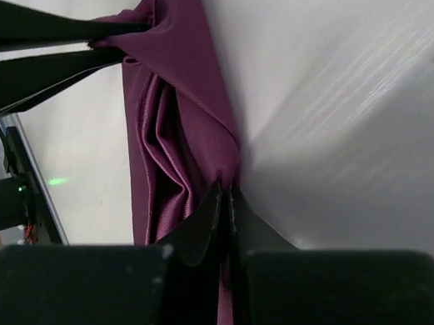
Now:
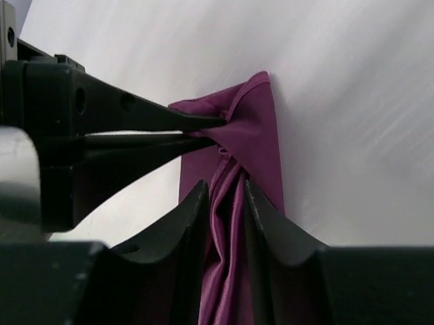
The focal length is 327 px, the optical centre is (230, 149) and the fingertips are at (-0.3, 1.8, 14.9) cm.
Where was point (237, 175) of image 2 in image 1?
[159, 90]
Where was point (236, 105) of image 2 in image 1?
[155, 2]
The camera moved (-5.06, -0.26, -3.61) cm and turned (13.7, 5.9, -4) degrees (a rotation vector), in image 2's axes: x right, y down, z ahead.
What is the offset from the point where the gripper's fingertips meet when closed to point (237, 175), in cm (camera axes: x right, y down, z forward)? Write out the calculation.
Match in image 1: (159, 90)
Lens distortion: small
Without the rotation = (159, 90) rotated by (-13.7, -5.9, 4) degrees = (126, 162)
Parallax in x = 126 - 237 = -111 px
Pixels from centre = 126 - 230 = -104 px
Depth = (focal length × move right - pixels from centre × move ahead) / parallax = (327 × (-5.06) - (-104) × (-3.61)) / (-111) = (-1654.62 - 375.44) / (-111) = -2030.06 / (-111) = 18.3 cm
Right of the camera = (x - centre x) × depth / focal length = (237 - 230) × 18.3 / 327 = 0.4 cm
Down from the camera = (y - centre y) × depth / focal length = (175 - 149) × 18.3 / 327 = 1.5 cm
Offset = (right, down, depth) - fingertips = (0.4, 1.5, 18.3) - (-0.3, 1.8, 14.9) = (0.7, -0.3, 3.4) cm
Would closing now pinch that exact spot? no
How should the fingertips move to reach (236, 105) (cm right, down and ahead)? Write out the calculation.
Match in image 1: (155, 2)
Lens distortion: small
Without the rotation = (155, 2) rotated by (-13.7, -5.9, 4) degrees = (133, 80)
Parallax in x = 133 - 236 = -103 px
Pixels from centre = 133 - 230 = -97 px
Depth = (focal length × move right - pixels from centre × move ahead) / parallax = (327 × (-5.06) - (-97) × (-3.61)) / (-103) = (-1654.62 - 350.17) / (-103) = -2004.79 / (-103) = 19.5 cm
Right of the camera = (x - centre x) × depth / focal length = (236 - 230) × 19.5 / 327 = 0.4 cm
Down from the camera = (y - centre y) × depth / focal length = (105 - 149) × 19.5 / 327 = -2.6 cm
Offset = (right, down, depth) - fingertips = (0.4, -2.6, 19.5) - (-0.3, 1.8, 14.9) = (0.7, -4.4, 4.6) cm
Would closing now pinch that exact spot? no
